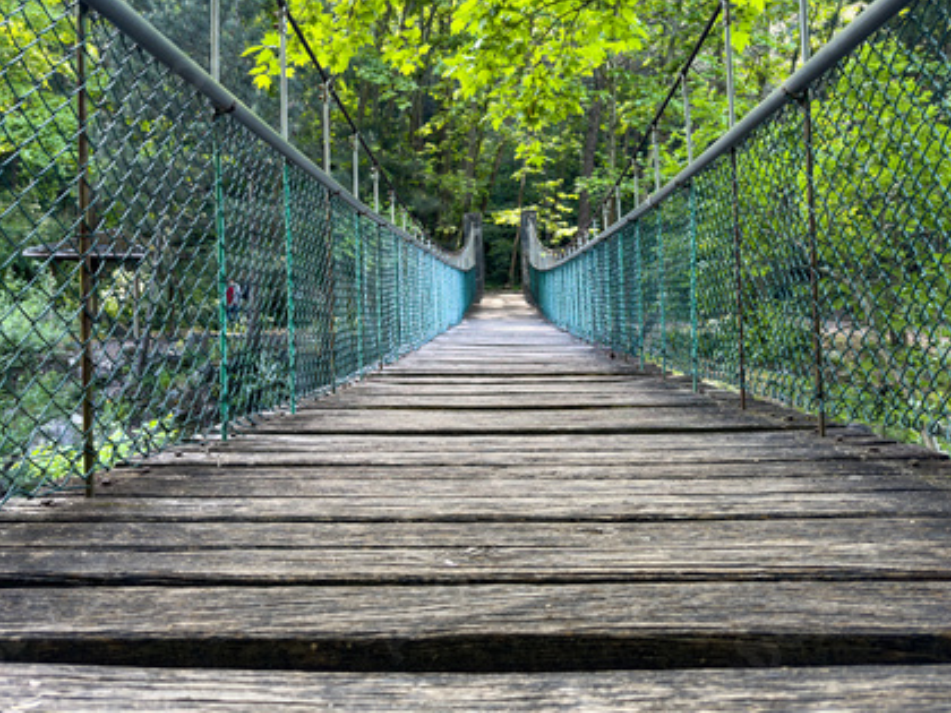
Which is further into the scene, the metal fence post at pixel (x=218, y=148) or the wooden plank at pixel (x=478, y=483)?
The metal fence post is further.
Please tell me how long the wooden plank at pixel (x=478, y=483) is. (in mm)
I'd say 1640 millimeters.
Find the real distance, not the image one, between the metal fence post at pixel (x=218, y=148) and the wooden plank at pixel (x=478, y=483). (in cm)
Best guess: 97.3 centimeters.
